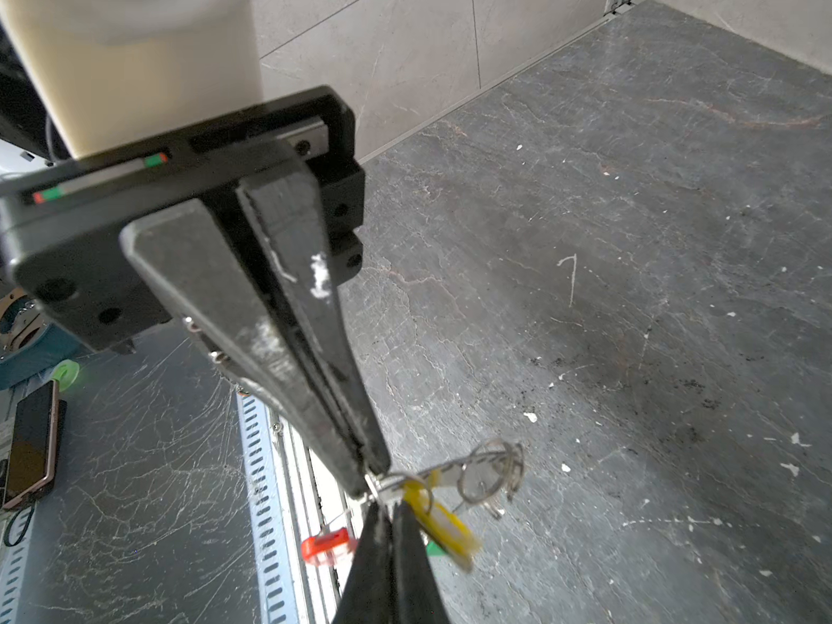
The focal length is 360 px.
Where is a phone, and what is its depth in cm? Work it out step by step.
Position in the image: (37, 419)
Edge pixels: (25, 504), (44, 384)
Apparent size = sqrt((44 - 25)^2 + (504 - 384)^2) = 121 px
Real size ≈ 17.2 cm
Depth = focal length * real size / apparent size = 360 * 17.2 / 121 = 51.2 cm
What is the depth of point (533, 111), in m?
0.570
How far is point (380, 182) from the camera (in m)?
0.605
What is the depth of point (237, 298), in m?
0.086
